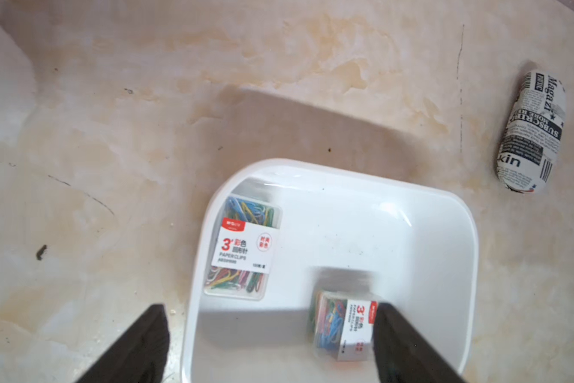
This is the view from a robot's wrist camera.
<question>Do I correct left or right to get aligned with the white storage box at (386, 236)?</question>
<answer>right</answer>
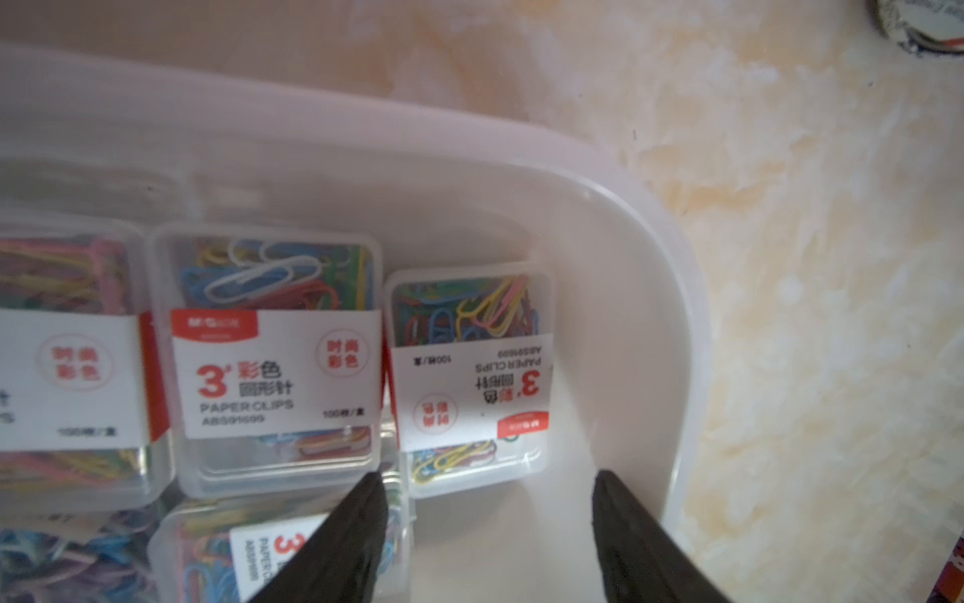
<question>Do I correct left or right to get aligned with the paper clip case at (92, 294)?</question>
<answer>left</answer>
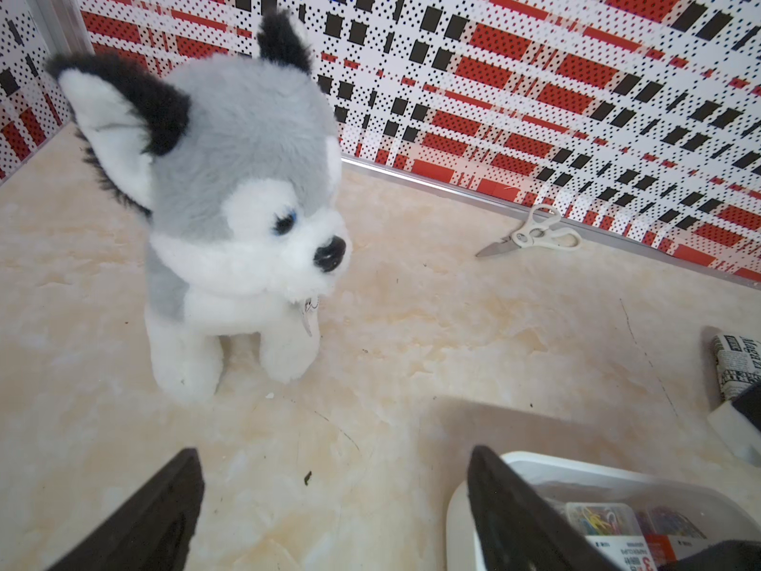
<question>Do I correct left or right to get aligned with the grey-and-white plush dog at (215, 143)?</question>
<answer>left</answer>
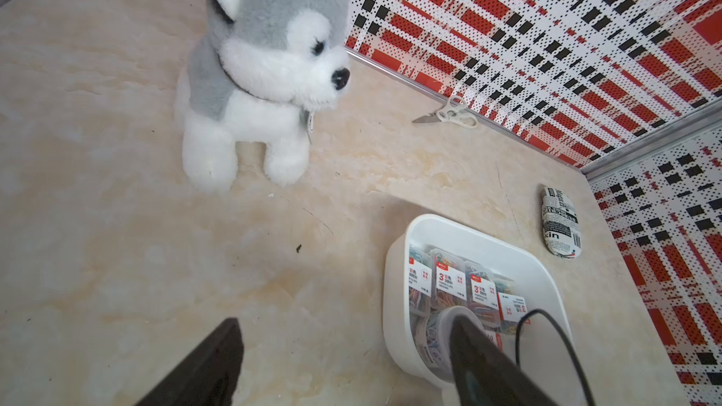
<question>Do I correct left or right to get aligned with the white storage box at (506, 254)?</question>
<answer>right</answer>
